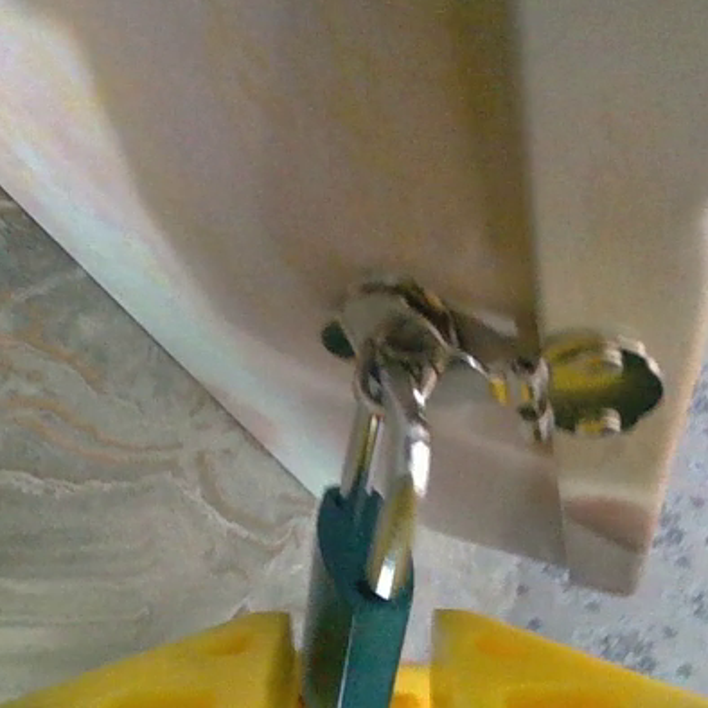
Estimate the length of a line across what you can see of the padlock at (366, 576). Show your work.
True size ≈ 1.2 cm
Edge pixels: (313, 570), (411, 581)
Size in the image = √((411 − 313)² + (581 − 570)²) = 99 px
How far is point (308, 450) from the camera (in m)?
0.15
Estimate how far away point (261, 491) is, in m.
0.17
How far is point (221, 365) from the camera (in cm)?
12.4
